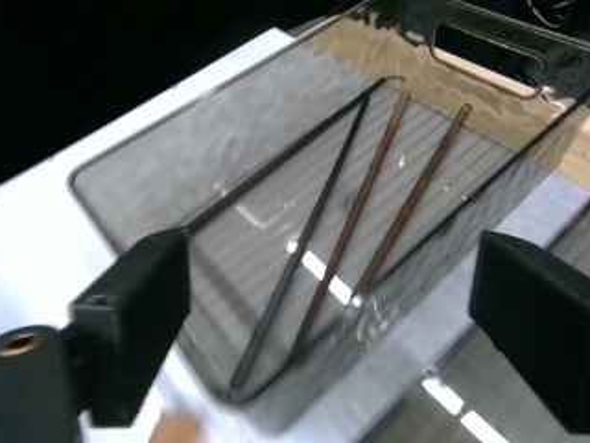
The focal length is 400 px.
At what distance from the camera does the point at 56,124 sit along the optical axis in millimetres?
386

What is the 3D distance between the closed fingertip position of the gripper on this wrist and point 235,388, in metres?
0.13

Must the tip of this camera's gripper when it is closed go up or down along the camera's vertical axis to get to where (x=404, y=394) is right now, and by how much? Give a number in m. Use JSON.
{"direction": "down", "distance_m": 0.076}

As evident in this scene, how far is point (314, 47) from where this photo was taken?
27.0 centimetres

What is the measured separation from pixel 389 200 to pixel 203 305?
0.445 feet

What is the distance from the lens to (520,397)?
18.8cm

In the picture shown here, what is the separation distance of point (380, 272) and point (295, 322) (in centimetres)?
5.7

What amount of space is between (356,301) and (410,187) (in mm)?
144

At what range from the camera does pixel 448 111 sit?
305 mm

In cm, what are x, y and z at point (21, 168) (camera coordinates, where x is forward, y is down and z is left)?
(37.4, -5.0, 26.0)

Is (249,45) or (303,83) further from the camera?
(249,45)

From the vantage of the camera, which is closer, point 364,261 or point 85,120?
point 364,261

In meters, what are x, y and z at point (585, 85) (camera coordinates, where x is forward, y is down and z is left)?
(0.229, -0.078, -0.166)

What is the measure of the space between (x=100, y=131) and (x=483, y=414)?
343mm

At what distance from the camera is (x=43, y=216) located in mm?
294

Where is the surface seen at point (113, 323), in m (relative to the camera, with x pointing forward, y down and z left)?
(0.063, 0.016, 0.029)

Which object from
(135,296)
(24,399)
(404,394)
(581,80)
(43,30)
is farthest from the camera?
(43,30)

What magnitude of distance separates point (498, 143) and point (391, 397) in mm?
192

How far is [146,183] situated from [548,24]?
1358 mm

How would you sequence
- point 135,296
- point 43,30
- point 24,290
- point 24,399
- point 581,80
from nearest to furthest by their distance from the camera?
point 24,399 → point 135,296 → point 581,80 → point 24,290 → point 43,30

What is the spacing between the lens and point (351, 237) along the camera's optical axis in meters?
0.25

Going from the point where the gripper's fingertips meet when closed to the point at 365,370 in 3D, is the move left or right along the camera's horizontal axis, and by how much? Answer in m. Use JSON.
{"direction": "right", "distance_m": 0.029}

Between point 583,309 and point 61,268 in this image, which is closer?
point 583,309

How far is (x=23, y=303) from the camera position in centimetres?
25.3

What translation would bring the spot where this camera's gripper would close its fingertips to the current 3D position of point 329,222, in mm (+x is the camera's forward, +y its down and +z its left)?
(147, -8, -14)

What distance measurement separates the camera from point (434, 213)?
0.26 m

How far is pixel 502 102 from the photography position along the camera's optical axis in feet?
0.92
